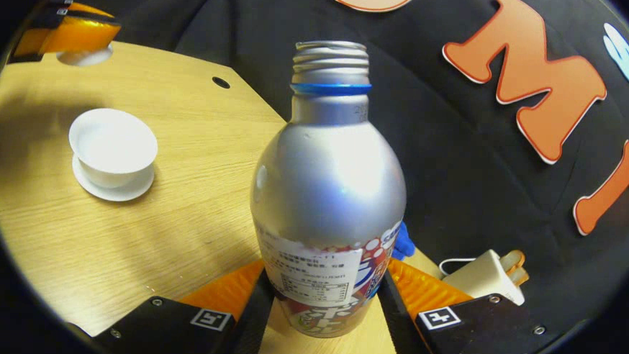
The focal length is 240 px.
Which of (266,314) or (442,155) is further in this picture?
(442,155)

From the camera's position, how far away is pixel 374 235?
78mm

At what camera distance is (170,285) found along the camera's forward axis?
150 millimetres

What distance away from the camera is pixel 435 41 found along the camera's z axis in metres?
0.335

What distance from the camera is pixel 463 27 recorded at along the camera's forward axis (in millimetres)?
291

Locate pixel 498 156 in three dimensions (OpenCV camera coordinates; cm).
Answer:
(36.1, -3.6, 34.8)

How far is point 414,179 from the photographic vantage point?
0.457 meters

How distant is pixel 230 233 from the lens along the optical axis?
0.777ft

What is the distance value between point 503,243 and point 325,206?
1.804 ft

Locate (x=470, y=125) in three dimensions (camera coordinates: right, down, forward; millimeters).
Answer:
(300, -106, 362)

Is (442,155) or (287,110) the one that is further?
(287,110)

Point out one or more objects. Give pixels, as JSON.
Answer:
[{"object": "open teacup", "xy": [113, 146]}, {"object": "water bottle", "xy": [328, 195]}]

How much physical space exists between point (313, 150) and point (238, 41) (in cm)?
63.4

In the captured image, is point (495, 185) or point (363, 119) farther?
point (495, 185)

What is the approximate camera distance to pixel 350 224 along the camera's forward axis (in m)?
0.074

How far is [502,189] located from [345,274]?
455mm

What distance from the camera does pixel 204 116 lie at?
36.8cm

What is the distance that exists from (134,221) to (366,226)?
21.5cm
